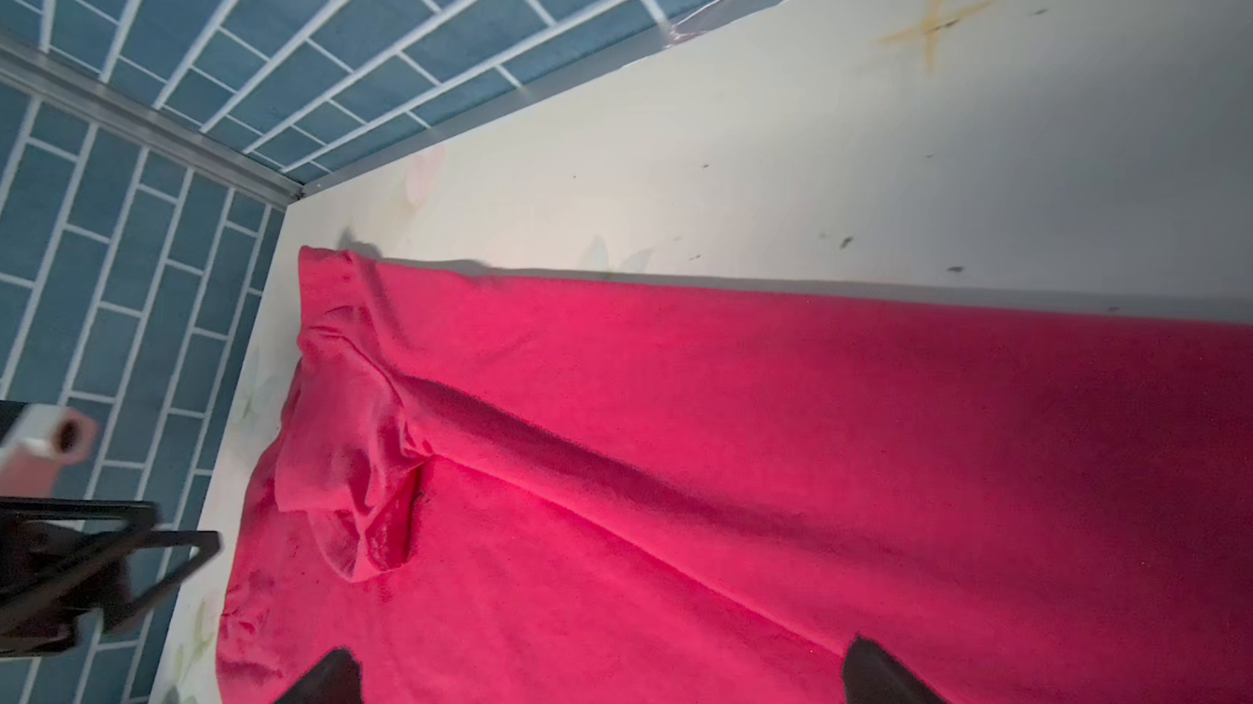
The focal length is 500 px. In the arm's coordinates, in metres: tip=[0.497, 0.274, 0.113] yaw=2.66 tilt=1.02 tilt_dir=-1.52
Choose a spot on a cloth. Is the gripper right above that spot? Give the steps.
Cloth: pixel (599, 499)
Going straight down, the gripper lands at: (768, 629)
Offset right in the picture ≈ -0.060 m
Offset up in the picture ≈ 0.044 m
Picture right, in the arm's axes = (cos(yaw), sin(yaw)) = (cos(2.66), sin(2.66)) = (-0.886, 0.463)
Picture up, in the arm's axes = (-sin(yaw), cos(yaw)) = (-0.463, -0.886)
Move = offset right × picture right + offset up × picture up = -0.060 × (-0.886, 0.463) + 0.044 × (-0.463, -0.886) = (0.033, -0.067) m
Goal = tip + move = (0.497, 0.274) + (0.033, -0.067) = (0.530, 0.207) m
Length of the move = √(0.033² + (-0.067)²) = 0.075 m
Lined up (within 0.02 m)? 0.075 ≥ 0.02, so no
